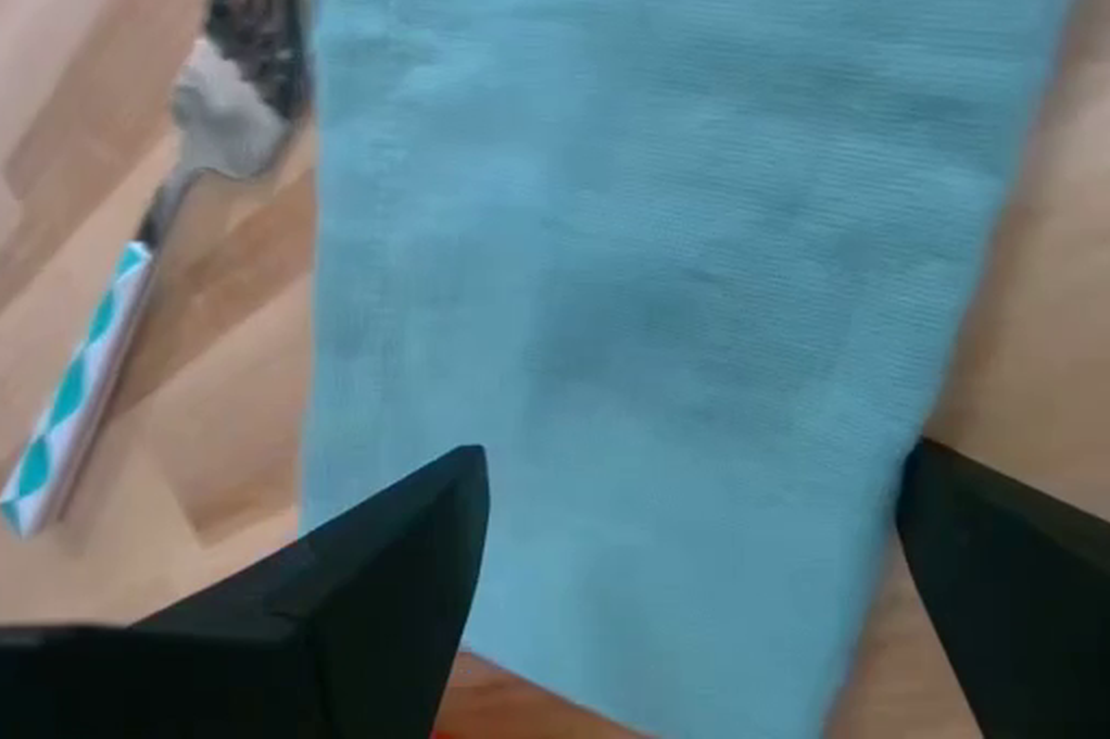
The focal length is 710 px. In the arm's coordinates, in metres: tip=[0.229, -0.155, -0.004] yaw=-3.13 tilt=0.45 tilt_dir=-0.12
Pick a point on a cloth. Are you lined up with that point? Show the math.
Cloth: at (670, 153)
Spot straight below the gripper: (706, 444)
Offset right in the image ≈ -0.008 m
Offset up in the image ≈ 0.047 m
Image right, in the arm's axes = (cos(yaw), sin(yaw)) = (cos(-3.13), sin(-3.13)) = (-1.000, -0.012)
Image up, in the arm's axes = (-sin(yaw), cos(yaw)) = (0.012, -1.000)
Move = offset right × image right + offset up × image up = -0.008 × (-1.000, -0.012) + 0.047 × (0.012, -1.000) = (0.009, -0.047) m
Target = tip + move = (0.229, -0.155) + (0.009, -0.047) = (0.238, -0.202) m
Length of the move = √(0.009² + (-0.047)²) = 0.048 m
Lined up (within 0.02 m)? 0.048 ≥ 0.02, so no
